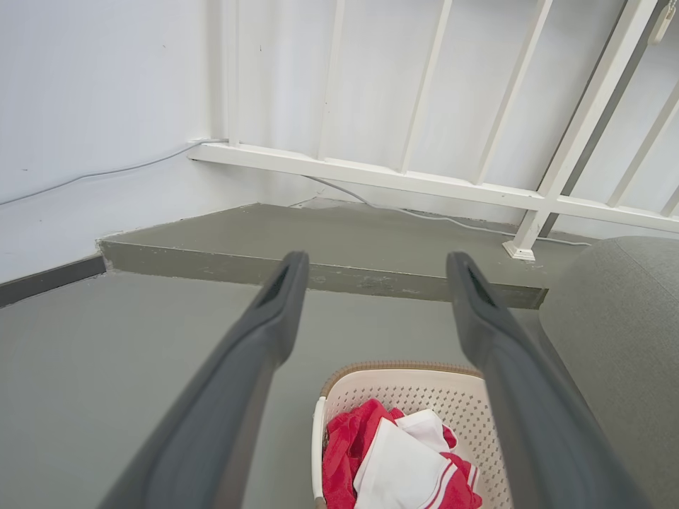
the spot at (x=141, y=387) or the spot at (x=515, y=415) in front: spot at (x=515, y=415)
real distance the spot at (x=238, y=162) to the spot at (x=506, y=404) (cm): 78.5
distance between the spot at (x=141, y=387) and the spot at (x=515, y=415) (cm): 64.0
